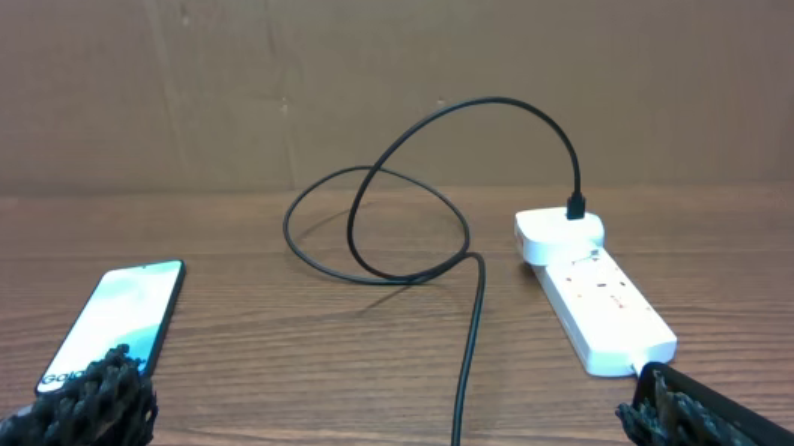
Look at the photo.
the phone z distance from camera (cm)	40.9
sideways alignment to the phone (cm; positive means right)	-23.1
